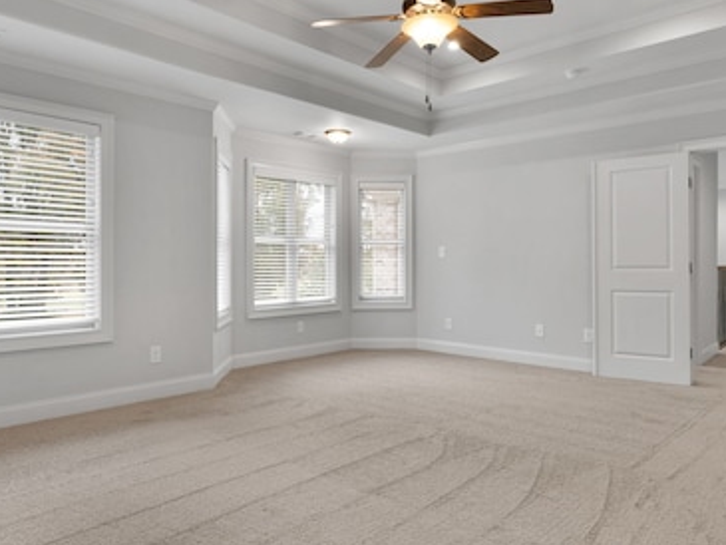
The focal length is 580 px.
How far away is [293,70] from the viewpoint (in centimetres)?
473

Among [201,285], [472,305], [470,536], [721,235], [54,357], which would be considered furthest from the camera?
[721,235]

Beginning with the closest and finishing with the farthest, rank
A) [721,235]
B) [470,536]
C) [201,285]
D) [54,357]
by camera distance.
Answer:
[470,536] → [54,357] → [201,285] → [721,235]

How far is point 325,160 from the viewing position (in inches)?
269

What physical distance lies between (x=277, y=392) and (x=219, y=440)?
129 centimetres

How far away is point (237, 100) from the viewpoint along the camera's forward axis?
485 cm

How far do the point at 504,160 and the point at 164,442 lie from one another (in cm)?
452

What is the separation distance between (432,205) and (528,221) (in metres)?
1.24

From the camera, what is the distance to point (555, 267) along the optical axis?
5985mm

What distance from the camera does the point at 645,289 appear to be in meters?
5.38

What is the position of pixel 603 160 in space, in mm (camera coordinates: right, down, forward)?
(2289, -1071, 5578)

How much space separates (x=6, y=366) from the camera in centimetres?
388

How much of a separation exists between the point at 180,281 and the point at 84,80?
5.49ft

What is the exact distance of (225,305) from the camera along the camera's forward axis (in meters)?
5.65

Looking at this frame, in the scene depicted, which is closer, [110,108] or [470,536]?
[470,536]

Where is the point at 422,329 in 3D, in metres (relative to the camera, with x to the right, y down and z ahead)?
(0.73, 0.69, 7.17)

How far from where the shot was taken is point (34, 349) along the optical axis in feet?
13.1

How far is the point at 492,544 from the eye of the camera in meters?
2.28

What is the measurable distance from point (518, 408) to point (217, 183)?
10.4 feet

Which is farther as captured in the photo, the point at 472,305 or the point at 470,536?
the point at 472,305

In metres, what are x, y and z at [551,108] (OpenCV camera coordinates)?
(1.79, -1.56, 5.55)

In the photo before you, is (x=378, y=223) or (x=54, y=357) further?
(x=378, y=223)

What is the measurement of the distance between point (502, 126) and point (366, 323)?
2813 mm
